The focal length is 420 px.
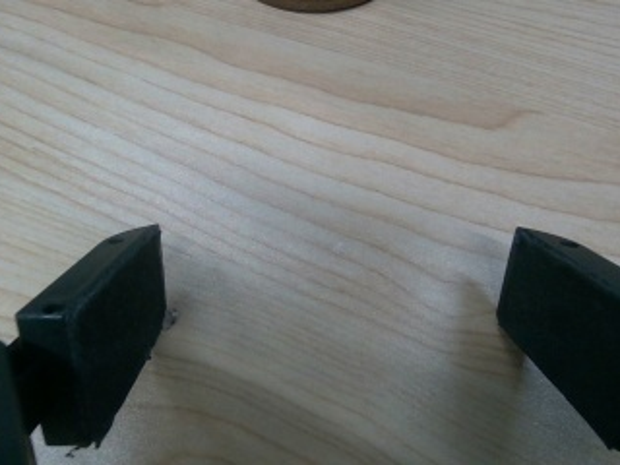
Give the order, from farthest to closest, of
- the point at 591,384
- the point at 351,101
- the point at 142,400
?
the point at 351,101 > the point at 142,400 > the point at 591,384

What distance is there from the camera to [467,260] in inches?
4.41

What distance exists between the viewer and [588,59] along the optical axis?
148 mm

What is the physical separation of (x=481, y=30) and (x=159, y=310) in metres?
0.144

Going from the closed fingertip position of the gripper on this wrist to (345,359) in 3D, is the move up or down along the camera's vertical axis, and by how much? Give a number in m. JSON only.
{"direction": "down", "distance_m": 0.023}

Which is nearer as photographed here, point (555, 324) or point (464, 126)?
point (555, 324)

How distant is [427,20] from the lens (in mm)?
154

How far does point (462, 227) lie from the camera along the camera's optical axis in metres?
0.116

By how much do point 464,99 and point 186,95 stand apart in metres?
0.089

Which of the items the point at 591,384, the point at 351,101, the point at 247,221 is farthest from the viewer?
the point at 351,101

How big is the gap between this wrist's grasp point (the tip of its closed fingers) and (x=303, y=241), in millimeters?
7

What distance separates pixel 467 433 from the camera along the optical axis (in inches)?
3.68

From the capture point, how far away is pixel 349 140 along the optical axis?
0.128 meters

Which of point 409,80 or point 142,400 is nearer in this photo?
point 142,400

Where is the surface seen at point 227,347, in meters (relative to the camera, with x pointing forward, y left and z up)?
(0.099, 0.020, -0.027)

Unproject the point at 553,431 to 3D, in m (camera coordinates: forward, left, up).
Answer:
(0.094, -0.053, -0.044)

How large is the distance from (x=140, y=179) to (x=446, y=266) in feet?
0.290

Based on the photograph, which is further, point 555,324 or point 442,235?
point 442,235

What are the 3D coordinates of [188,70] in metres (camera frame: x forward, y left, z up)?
(0.140, 0.041, 0.054)

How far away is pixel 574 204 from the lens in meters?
0.121

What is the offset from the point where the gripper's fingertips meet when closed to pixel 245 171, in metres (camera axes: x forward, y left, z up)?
(0.009, 0.022, 0.024)

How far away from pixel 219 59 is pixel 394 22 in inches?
2.54

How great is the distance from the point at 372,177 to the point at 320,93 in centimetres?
3.5

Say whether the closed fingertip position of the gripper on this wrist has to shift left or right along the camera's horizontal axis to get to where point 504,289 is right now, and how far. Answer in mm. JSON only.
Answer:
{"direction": "right", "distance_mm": 40}

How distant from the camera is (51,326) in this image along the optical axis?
58mm

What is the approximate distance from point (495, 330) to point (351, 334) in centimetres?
3.5

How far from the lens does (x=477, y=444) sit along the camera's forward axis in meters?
0.093
